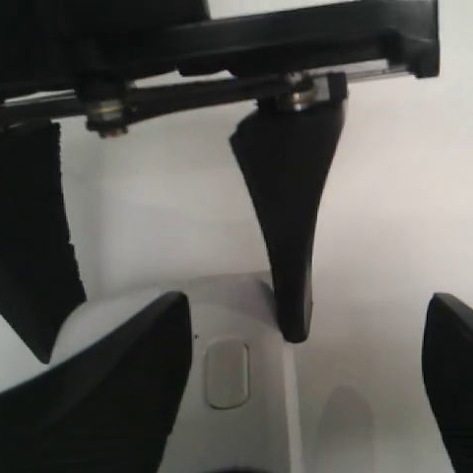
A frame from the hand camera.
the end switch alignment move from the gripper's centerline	2.2 centimeters to the left / 1.6 centimeters down
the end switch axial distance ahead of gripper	1.2 centimeters
